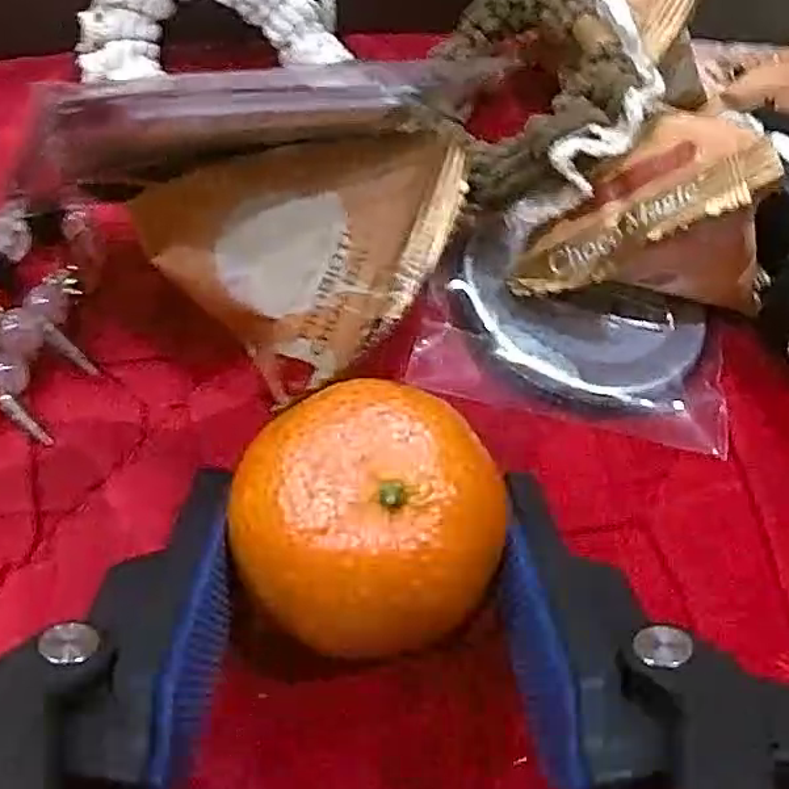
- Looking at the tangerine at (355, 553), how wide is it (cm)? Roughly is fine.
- It's about 4 cm across.
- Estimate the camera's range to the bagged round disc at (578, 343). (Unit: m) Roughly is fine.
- Maybe 0.15 m.
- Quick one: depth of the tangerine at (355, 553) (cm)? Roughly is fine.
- Depth: 9 cm.
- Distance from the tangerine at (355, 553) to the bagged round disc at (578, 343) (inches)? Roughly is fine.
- My estimate is 3 in.
